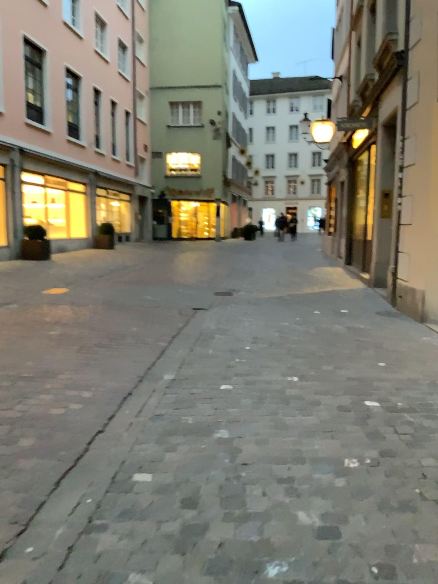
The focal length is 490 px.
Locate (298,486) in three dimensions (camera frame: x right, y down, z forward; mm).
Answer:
(379, 940, 2277)

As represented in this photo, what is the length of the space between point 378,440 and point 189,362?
1.90m

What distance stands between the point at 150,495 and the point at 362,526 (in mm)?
932

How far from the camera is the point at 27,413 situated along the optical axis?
309cm

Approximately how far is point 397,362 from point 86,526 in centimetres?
297

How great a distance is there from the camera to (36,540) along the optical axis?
1.91 metres

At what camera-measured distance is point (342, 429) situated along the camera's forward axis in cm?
289

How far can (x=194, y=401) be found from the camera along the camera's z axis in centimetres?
335

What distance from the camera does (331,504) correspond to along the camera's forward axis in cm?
212

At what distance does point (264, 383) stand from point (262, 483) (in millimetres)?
1423

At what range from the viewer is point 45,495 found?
2225 millimetres

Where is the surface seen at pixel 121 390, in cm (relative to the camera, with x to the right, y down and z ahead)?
(-71, 77, 355)

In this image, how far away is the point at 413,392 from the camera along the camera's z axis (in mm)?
3424

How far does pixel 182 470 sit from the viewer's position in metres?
2.44

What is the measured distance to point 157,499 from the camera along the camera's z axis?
219cm

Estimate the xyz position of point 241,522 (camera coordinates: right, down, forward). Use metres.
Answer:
(0.10, 0.98, 2.00)
